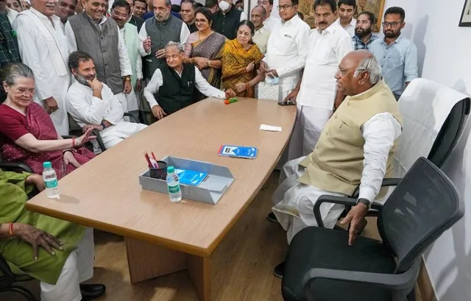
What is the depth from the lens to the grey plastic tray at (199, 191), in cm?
133.9
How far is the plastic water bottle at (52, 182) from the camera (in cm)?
129.1
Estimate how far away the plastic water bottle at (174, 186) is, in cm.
121.8
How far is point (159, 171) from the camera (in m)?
1.336
